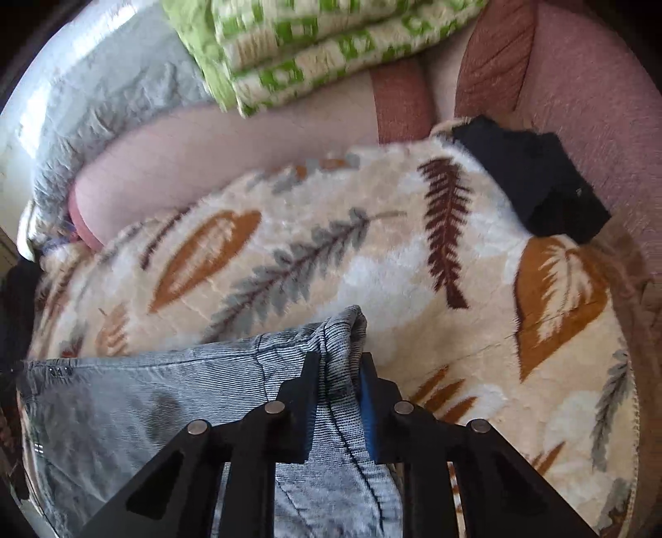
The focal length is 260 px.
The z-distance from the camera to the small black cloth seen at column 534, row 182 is 6.6 inches.
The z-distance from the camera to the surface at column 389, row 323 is 6.9 inches.
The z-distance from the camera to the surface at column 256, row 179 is 12.9 inches.
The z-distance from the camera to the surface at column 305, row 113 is 11.1 inches.
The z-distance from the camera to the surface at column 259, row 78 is 7.6 inches.
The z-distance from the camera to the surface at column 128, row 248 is 12.3 inches.
